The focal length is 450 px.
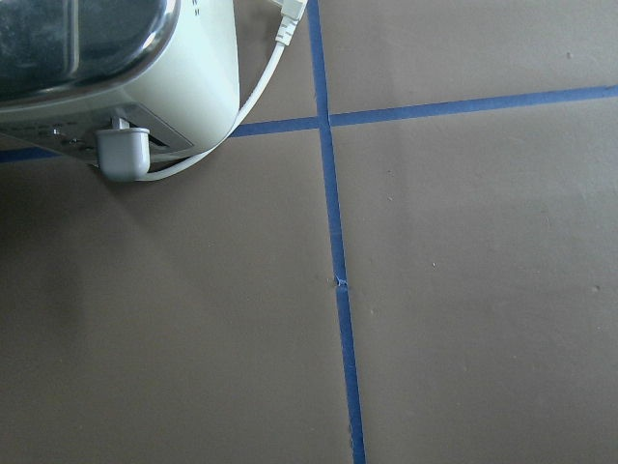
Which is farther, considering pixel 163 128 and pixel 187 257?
pixel 187 257

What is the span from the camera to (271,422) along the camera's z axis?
0.363m

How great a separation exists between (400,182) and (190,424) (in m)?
0.260

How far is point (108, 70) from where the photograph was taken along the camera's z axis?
19.4 centimetres

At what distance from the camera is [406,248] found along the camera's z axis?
0.365m

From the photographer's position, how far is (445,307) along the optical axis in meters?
0.363

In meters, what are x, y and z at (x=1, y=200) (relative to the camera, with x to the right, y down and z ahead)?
(-0.255, -0.028, 0.370)

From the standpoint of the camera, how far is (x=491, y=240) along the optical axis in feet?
1.194

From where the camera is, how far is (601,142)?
0.364 meters

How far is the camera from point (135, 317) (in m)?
0.367

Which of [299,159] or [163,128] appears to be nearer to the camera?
[163,128]

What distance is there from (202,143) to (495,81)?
24.1cm

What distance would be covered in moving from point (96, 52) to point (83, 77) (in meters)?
0.012

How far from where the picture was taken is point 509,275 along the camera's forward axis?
14.29 inches

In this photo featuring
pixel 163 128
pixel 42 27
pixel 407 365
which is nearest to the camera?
pixel 42 27

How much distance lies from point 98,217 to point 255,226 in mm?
129

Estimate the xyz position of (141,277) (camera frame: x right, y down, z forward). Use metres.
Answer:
(-0.137, 0.035, 0.367)

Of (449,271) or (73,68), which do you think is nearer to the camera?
(73,68)

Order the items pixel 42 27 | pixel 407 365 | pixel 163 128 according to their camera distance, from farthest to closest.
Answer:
pixel 407 365
pixel 163 128
pixel 42 27

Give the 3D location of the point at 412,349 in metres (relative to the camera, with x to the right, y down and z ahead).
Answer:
(0.083, 0.093, 0.363)

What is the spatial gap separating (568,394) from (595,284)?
9.1 centimetres

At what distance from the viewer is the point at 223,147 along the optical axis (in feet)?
1.210

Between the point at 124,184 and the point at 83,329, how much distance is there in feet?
0.404
